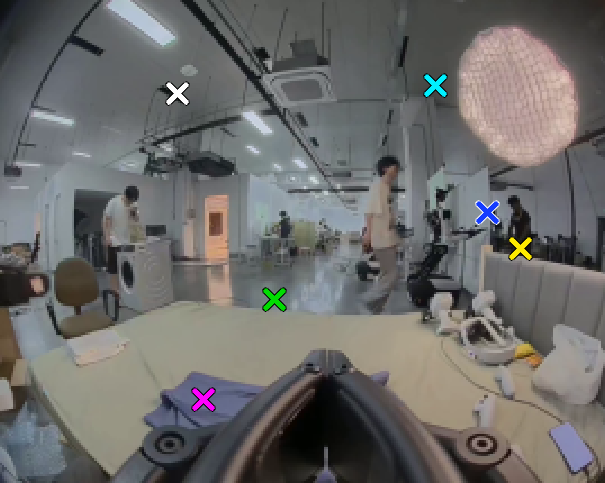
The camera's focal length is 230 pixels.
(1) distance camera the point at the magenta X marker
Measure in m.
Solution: 0.49
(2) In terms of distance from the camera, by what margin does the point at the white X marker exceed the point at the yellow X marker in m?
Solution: 2.46
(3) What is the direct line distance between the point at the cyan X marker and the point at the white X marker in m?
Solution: 7.29
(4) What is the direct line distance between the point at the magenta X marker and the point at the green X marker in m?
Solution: 2.72
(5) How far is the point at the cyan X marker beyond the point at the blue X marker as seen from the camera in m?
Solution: 2.41
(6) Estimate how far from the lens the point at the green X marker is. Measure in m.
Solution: 3.18
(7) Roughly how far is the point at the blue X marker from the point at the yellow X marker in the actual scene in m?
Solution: 1.79
